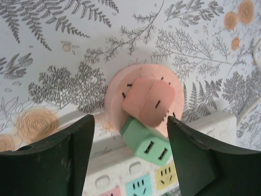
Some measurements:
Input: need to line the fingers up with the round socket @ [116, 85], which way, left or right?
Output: left
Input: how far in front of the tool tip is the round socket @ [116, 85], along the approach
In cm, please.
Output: 4.1
